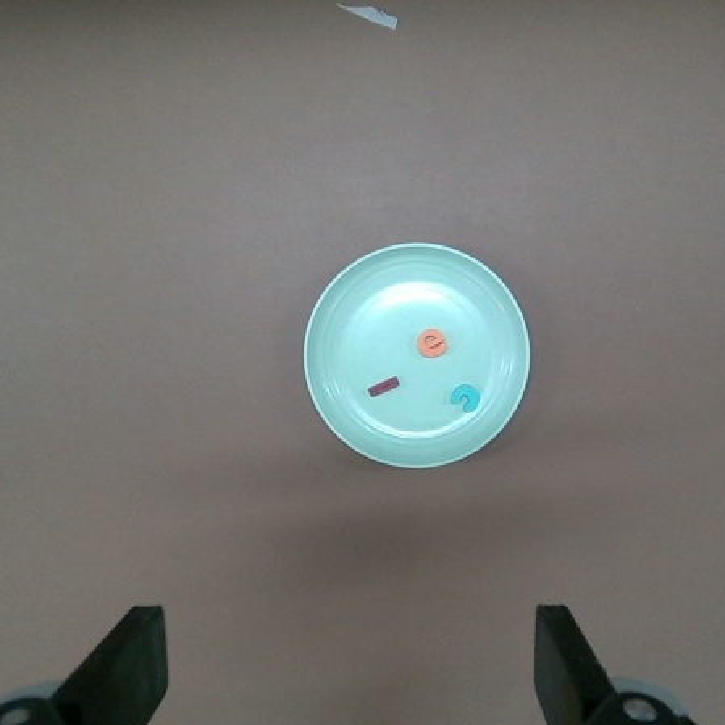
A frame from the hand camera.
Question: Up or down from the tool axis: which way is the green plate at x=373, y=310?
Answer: Up.

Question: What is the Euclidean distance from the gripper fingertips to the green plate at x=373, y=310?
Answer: 418 mm.

